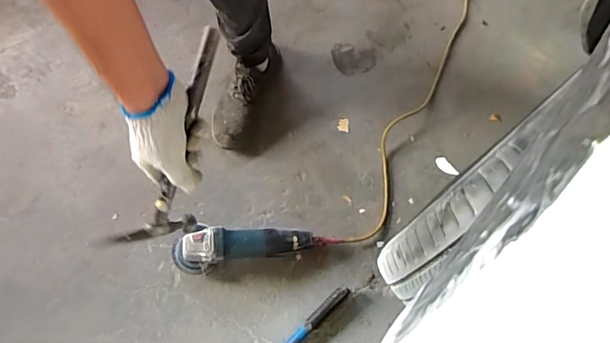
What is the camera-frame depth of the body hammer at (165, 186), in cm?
48.3
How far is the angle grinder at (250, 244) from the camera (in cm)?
88.5
